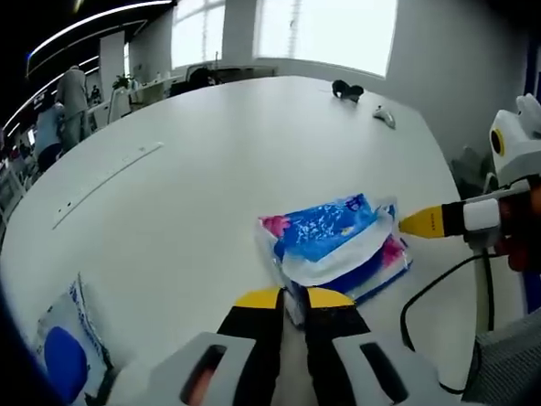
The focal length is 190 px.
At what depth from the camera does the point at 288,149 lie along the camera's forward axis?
0.325 meters

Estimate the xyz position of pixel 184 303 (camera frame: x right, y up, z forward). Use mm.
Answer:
(-73, -81, 133)

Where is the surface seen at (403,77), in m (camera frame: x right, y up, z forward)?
(1.318, 1.310, 1.313)

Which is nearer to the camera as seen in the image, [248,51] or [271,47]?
[271,47]

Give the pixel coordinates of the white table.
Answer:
(205, 164)

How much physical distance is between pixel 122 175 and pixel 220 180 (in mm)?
203

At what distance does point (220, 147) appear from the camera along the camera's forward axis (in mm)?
328

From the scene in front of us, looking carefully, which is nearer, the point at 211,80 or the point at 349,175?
the point at 349,175

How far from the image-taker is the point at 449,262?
0.150 m

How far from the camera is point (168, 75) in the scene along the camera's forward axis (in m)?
2.349

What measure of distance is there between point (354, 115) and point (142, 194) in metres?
0.609

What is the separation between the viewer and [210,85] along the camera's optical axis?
7.010 feet

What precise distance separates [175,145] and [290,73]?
2.319m

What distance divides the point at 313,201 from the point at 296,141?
0.558ft

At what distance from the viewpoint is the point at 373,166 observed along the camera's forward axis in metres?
0.297

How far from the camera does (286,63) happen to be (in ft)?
6.496

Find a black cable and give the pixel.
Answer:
(416, 297)

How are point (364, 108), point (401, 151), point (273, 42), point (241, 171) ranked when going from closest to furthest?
1. point (241, 171)
2. point (401, 151)
3. point (364, 108)
4. point (273, 42)

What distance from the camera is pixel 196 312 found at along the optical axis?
128mm
